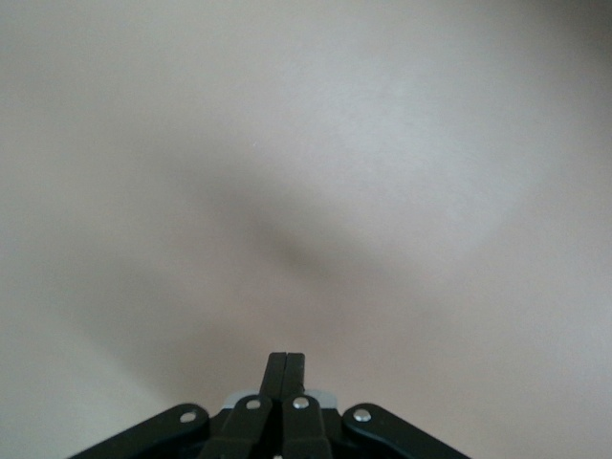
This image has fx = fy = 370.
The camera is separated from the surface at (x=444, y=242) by 39.6 centimeters.
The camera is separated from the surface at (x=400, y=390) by 43.8 centimeters.
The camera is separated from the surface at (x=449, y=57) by 35.6 centimeters.
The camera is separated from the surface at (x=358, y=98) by 37.2 centimeters.
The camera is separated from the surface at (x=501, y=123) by 36.5 centimeters.
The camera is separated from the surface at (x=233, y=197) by 40.5 centimeters.
